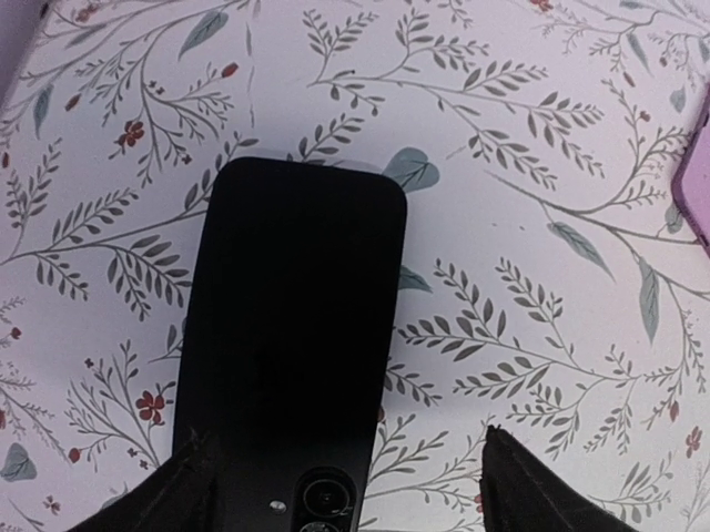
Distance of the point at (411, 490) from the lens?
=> 12.4 cm
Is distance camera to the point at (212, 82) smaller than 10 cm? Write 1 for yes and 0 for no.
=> 0
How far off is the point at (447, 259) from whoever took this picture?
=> 13.7 cm
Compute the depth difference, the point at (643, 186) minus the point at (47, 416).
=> 2.6 cm
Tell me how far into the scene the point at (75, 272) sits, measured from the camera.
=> 13.0 cm
